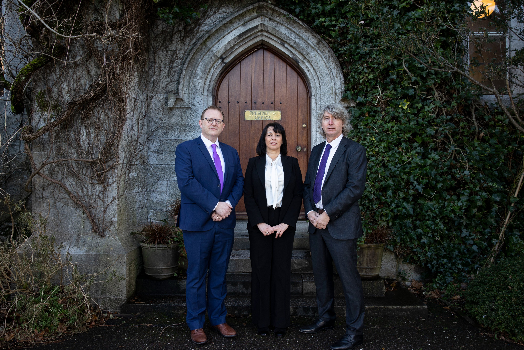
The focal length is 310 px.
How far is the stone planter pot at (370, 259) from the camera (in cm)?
327.1
